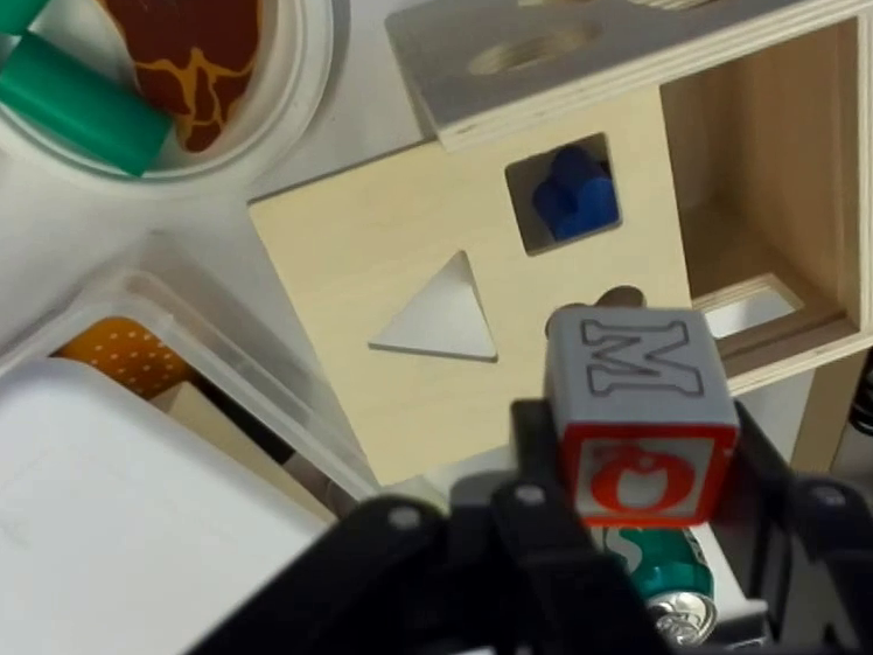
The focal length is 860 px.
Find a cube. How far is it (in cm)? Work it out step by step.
Location: (644, 363)
Endpoints: (638, 306), (647, 530)
Size in pixels = sqrt((647 - 638)^2 + (530 - 306)^2) = 224 px
Physical size: about 4.4 cm
Depth = focal length * physical size / size in pixels = 860 * 4.4 / 224 = 16.9 cm
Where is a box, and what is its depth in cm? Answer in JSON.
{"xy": [335, 253], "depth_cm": 27.2}
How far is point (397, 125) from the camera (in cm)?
38.5
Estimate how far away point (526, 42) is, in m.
0.292
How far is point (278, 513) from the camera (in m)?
0.334
